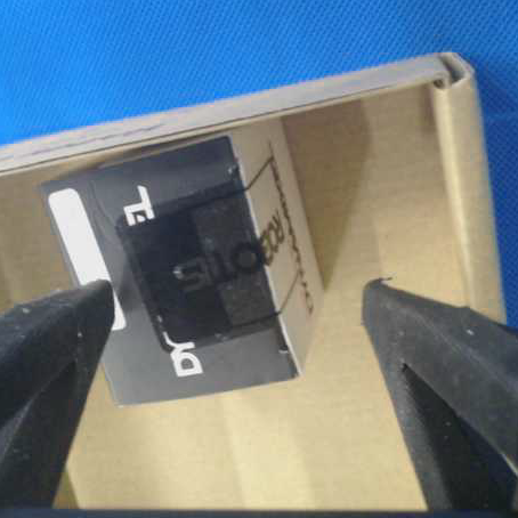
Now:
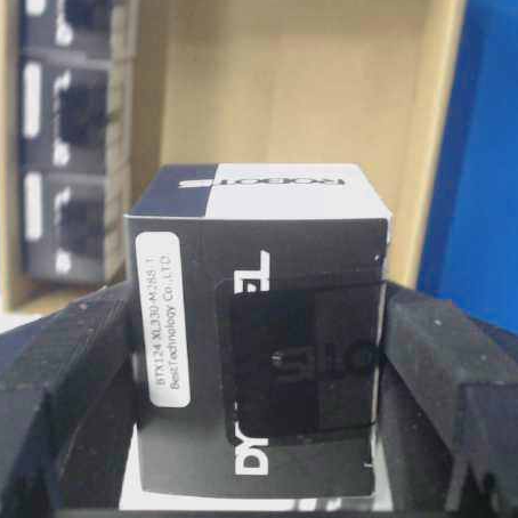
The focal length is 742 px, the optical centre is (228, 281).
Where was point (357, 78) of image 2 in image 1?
[350, 302]
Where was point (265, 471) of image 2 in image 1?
moved
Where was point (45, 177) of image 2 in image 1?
out of view
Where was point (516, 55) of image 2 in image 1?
out of view
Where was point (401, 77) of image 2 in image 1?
[432, 283]
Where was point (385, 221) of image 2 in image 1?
moved
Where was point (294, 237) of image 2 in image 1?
moved
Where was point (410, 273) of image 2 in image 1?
out of view
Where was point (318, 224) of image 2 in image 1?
moved
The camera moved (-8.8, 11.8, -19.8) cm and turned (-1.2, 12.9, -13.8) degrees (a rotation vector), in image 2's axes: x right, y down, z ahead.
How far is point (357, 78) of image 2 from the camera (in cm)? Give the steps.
Same point in image 1: (350, 302)
Lens distortion: small
Without the rotation = (350, 302) rotated by (1.2, -12.9, 13.8) degrees = (177, 295)
Shift in y = 295 − 78 = 217 px
Pixels from centre = 295 − 281 = 14 px
Depth = (focal length × move down − pixels from centre × move ahead) / shift = (742 × 11.8 − 14 × (-19.8)) / 217 = (8755.6 − (-277.2)) / 217 = 9032.8 / 217 = 41.6 cm
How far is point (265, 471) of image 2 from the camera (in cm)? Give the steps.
Same point in image 1: it moved, so can't triangulate
Depth ≈ 15.0 cm
